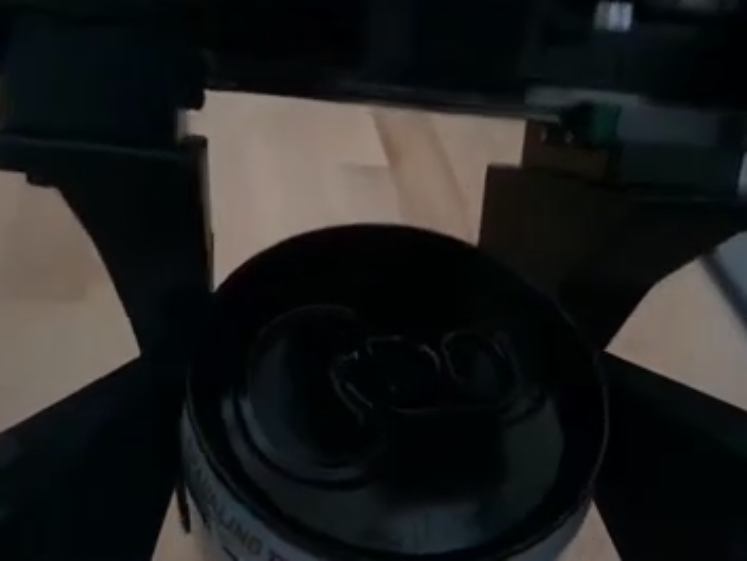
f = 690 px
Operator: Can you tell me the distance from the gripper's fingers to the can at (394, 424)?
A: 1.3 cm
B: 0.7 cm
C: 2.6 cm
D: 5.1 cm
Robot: C
